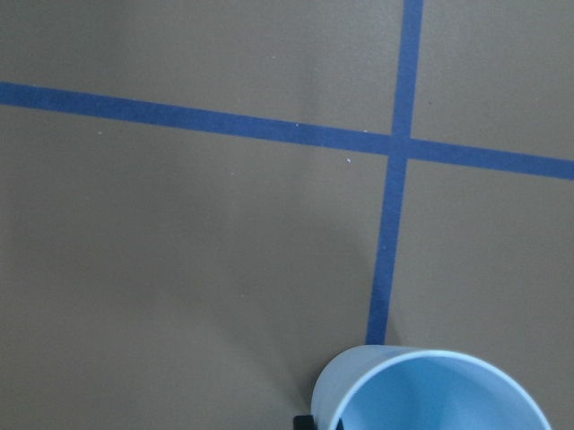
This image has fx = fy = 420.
### How far apart, point to point, are pixel column 318, row 244 and pixel column 534, row 123 (inches)?
5.8 inches

### Does pixel column 534, row 123 or pixel column 25, row 116 sit farther from the camera?
Pixel column 534, row 123

### Tell me if pixel column 40, row 127 is nearer to the camera than 6 inches. (yes/no)
No

### Checking: how far is pixel column 318, row 244 from my camera right now (inches)?
8.8 inches

### I want to know how far pixel column 226, row 66 is from the camera. [inches]
8.4 inches

### Where along the depth axis is pixel column 365, row 237, counting from the camera (inches)?
9.0 inches

### In this photo, does pixel column 113, row 72 lie less than 4 inches from the point the shot was taken from? (yes/no)
No

